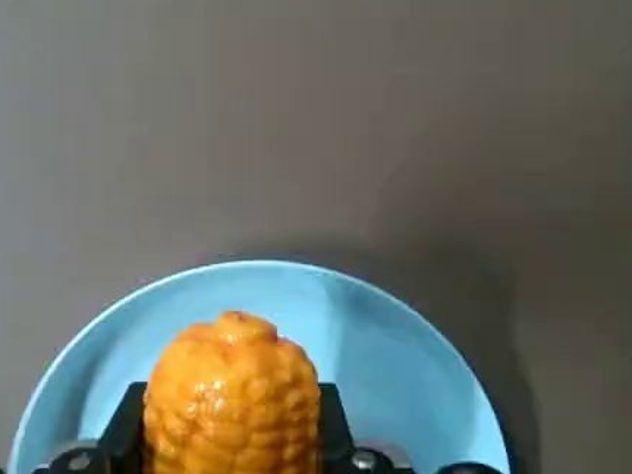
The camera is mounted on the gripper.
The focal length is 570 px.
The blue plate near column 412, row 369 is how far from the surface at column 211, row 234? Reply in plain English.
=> The 3D distance between the surface at column 211, row 234 and the blue plate near column 412, row 369 comes to 9.1 centimetres.
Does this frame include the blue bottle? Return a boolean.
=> false
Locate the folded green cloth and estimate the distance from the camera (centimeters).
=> I don't see any folded green cloth in this image.
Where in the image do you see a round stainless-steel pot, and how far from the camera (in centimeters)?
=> I don't see the round stainless-steel pot anywhere in the frame.
